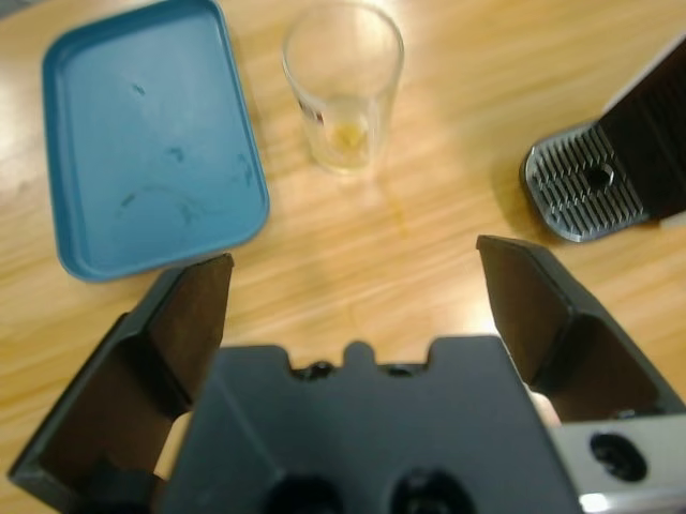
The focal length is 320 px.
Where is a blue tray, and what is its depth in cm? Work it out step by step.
Pixel: (158, 184)
Edges: (48, 164), (246, 112)
Apparent size = sqrt((246 - 48)^2 + (164 - 112)^2) = 205 px
Actual size ≈ 16.8 cm
Depth = focal length * actual size / apparent size = 320 * 16.8 / 205 = 26.2 cm
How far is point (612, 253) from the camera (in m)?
0.246
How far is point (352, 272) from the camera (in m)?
0.248
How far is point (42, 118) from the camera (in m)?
0.273
